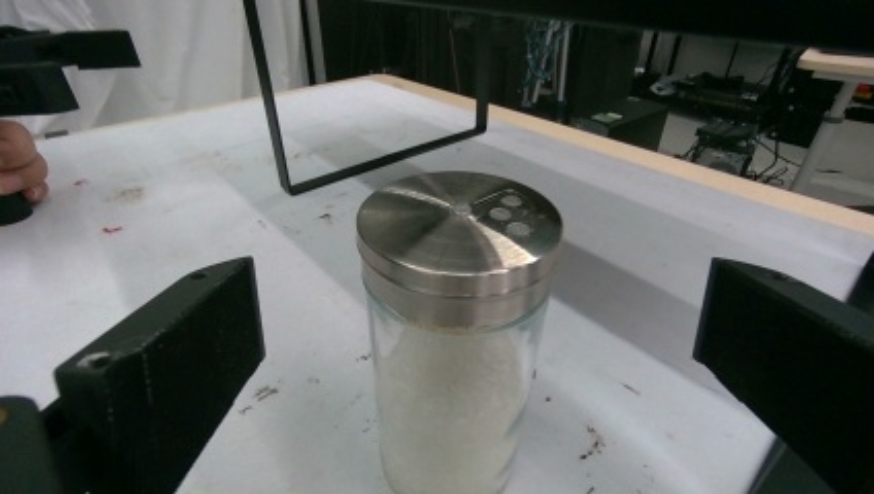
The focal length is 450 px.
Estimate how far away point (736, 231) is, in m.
0.290
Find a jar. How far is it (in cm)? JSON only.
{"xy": [460, 231], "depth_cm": 10.0}
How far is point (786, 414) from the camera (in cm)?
7.3
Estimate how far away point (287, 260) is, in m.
0.262
